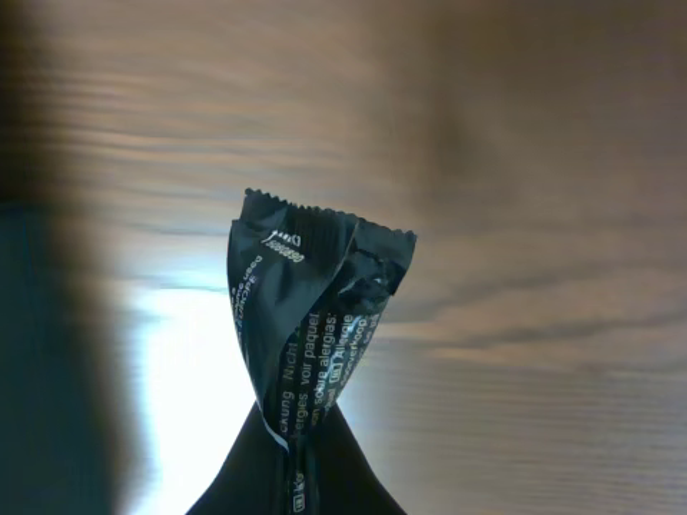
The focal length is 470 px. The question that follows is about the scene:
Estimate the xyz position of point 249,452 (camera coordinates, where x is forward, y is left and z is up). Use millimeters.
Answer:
(68, 14, -29)

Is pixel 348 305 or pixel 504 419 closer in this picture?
pixel 348 305

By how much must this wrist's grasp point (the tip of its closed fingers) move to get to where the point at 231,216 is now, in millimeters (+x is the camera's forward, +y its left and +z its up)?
(108, 39, 52)

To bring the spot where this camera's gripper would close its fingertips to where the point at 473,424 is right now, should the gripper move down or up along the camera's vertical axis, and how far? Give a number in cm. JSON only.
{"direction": "down", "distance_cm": 4.2}

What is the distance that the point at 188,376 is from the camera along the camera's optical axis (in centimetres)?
22.1

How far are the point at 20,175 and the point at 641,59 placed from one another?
10.39 inches

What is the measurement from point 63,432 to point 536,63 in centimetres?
25.4

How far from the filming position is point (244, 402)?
8.78 inches

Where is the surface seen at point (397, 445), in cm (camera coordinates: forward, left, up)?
(22.5, -2.5, -9.0)

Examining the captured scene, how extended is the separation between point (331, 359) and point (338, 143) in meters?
0.134

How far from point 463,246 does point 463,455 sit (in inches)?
3.95

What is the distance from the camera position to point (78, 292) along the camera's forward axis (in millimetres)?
213

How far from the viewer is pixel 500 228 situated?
0.200 metres

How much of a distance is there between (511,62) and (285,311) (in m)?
0.156

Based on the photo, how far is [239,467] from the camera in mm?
64

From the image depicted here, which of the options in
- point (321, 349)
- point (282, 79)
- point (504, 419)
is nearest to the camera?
point (321, 349)

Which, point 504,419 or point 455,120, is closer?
point 455,120

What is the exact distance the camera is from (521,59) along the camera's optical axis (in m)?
0.185

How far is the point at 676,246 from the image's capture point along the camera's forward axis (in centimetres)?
19.9

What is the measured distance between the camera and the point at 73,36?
0.187 m

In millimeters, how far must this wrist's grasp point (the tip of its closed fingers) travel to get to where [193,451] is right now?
165

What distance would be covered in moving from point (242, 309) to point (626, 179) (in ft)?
0.575

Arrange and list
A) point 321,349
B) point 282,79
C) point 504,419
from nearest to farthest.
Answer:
point 321,349 < point 282,79 < point 504,419

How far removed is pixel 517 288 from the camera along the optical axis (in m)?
0.206

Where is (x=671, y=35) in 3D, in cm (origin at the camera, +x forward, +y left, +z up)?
(18.2, -11.9, 8.1)

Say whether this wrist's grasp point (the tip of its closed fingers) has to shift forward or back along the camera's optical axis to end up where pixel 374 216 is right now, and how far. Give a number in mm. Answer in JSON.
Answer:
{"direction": "forward", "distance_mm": 106}

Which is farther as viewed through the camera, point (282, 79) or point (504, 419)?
point (504, 419)
